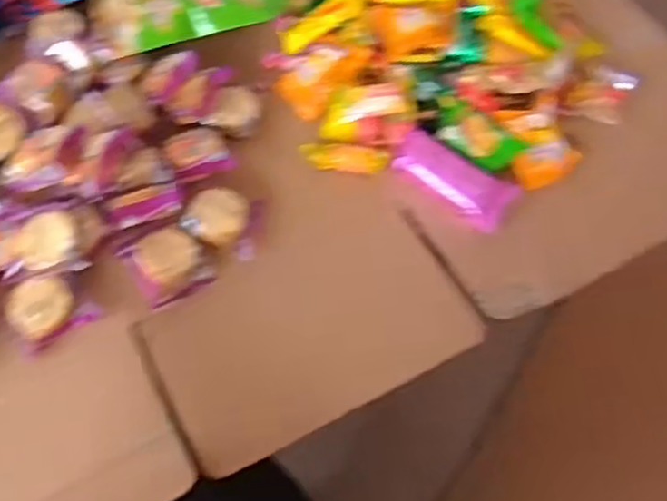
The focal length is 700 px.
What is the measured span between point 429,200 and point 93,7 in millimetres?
313

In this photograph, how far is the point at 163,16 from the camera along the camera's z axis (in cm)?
52.2

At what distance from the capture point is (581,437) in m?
1.011

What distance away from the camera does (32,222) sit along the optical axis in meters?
0.438

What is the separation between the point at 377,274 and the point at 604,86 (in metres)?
0.244

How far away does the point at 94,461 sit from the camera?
47.1 cm

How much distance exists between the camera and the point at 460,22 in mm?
592

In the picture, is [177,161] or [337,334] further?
[337,334]

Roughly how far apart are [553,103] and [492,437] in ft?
1.858

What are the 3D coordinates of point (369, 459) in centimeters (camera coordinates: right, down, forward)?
(3.7, 27.4, 98.4)

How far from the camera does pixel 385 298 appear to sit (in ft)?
1.835

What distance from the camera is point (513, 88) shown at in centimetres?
58.1

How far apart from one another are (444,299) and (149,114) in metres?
0.257

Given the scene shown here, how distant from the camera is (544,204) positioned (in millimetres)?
575

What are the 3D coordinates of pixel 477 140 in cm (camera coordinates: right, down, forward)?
(10.3, -8.6, 56.6)

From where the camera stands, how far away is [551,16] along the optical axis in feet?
2.027

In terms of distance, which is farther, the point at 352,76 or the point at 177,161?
the point at 352,76

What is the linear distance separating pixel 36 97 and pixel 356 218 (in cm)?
26.3

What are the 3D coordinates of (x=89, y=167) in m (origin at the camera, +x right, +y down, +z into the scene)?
(-0.163, -0.056, 0.440)

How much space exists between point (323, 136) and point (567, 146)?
0.609ft

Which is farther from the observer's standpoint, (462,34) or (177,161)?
(462,34)
